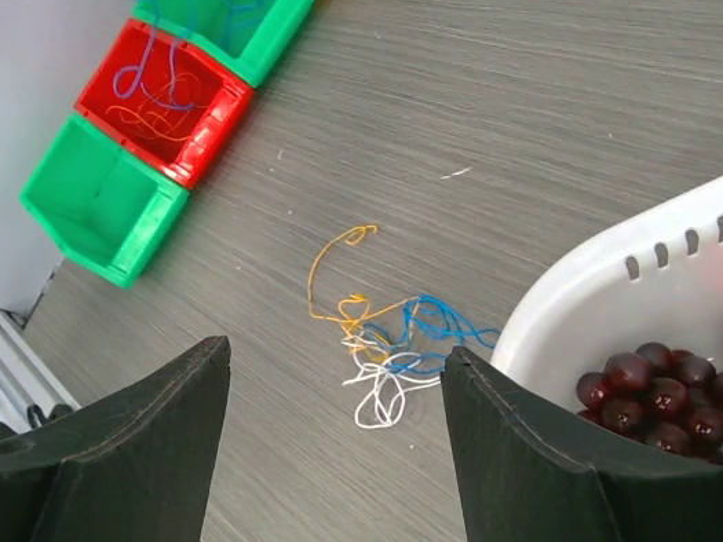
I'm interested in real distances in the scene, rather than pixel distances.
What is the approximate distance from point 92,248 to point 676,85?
544 mm

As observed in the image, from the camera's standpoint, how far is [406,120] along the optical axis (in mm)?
475

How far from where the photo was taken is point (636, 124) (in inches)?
15.10

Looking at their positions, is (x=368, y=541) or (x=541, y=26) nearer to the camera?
(x=368, y=541)

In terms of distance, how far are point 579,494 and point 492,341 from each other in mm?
325

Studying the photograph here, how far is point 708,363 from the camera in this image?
287 mm

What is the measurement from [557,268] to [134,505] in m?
0.195

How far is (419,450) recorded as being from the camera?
383mm

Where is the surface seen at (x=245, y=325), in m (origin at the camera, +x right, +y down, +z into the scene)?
(-0.106, 0.050, 0.490)

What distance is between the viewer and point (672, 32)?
39.2cm

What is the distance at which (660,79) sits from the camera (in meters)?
0.386

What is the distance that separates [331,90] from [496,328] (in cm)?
28.7

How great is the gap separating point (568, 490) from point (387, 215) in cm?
39.3

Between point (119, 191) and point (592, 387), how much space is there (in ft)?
1.839

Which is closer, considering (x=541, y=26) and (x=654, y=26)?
(x=654, y=26)

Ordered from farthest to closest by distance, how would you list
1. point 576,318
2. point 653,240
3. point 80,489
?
point 576,318 > point 653,240 > point 80,489

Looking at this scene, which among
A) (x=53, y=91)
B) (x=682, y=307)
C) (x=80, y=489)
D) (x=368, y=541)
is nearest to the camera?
(x=80, y=489)

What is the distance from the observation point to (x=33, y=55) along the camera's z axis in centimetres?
60.8

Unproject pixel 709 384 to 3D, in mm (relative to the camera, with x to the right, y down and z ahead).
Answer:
(180, 59, 280)

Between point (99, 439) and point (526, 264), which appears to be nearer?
point (99, 439)

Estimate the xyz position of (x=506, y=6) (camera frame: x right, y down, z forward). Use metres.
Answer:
(0.121, -0.223, 0.464)

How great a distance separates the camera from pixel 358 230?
1.521 feet

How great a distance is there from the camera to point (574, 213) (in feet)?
1.261
